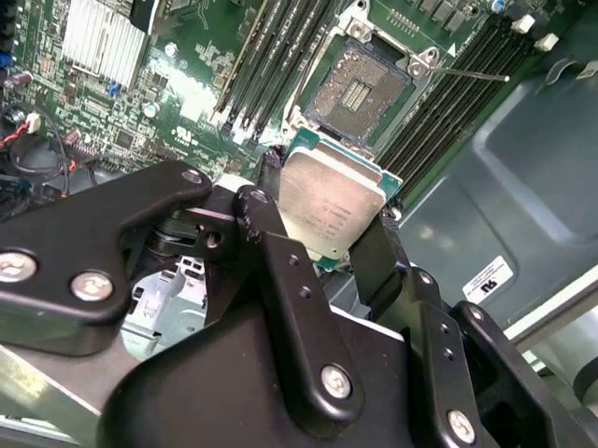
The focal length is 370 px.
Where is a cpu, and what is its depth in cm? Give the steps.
Pixel: (327, 200)
Endpoints: (279, 172), (370, 223)
Size in pixels = sqrt((370 - 279)^2 + (223 - 172)^2) = 104 px
Physical size ≈ 4.2 cm
Depth = focal length * physical size / size in pixels = 370 * 4.2 / 104 = 14.9 cm
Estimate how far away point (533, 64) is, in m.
0.241
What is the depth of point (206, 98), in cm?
25.9
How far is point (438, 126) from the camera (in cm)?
26.6
